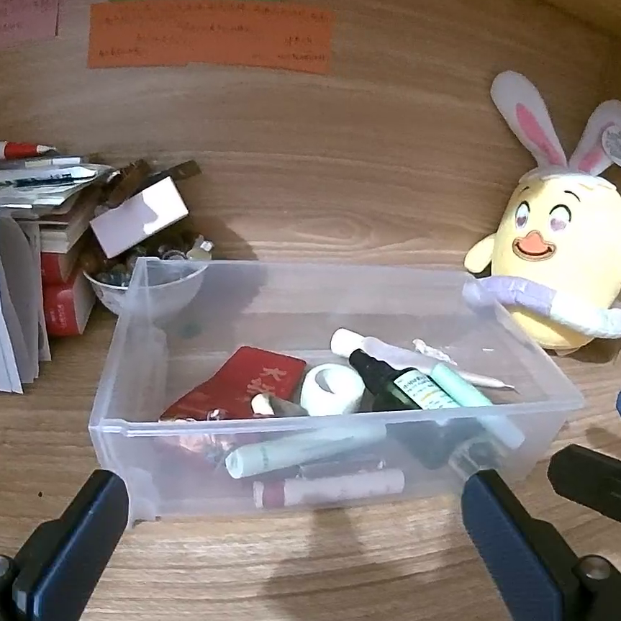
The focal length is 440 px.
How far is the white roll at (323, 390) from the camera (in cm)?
27.9
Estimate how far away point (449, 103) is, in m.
0.358
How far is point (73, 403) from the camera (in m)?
0.280
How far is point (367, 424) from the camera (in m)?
0.191
